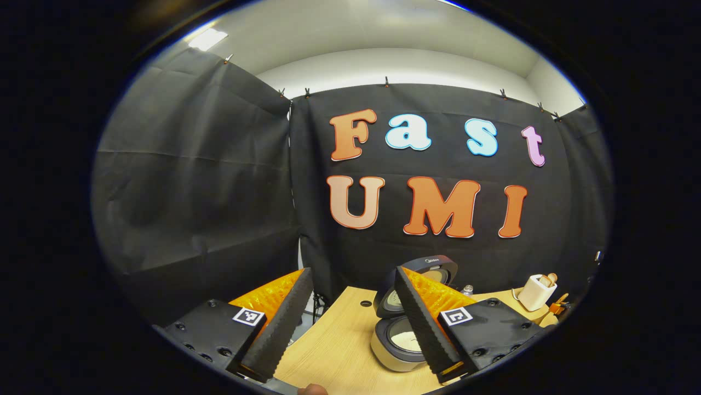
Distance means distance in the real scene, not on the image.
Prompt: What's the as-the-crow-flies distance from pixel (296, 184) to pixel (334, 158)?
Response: 0.298 m

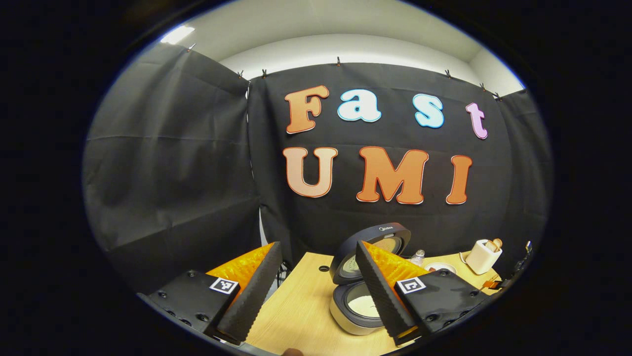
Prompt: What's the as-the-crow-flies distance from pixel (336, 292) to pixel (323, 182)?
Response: 0.623 m

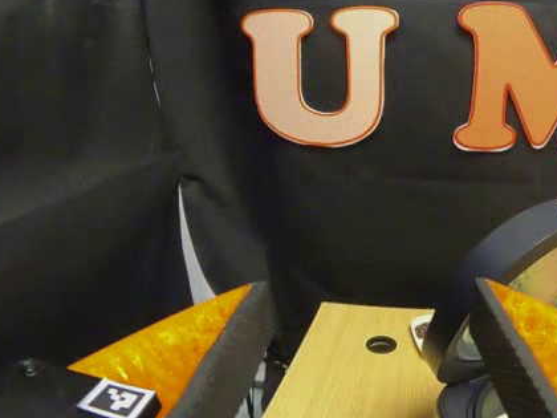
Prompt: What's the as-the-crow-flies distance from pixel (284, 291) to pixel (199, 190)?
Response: 0.391 m

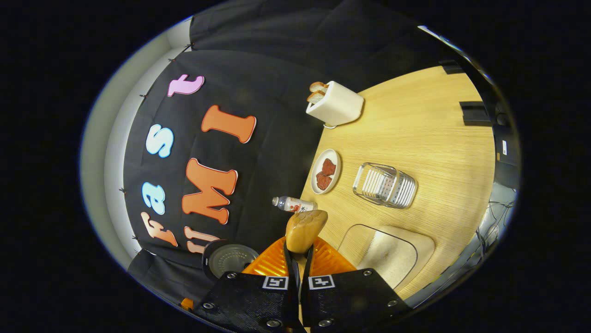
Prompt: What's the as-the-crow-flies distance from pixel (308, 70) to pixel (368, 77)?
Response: 0.370 m

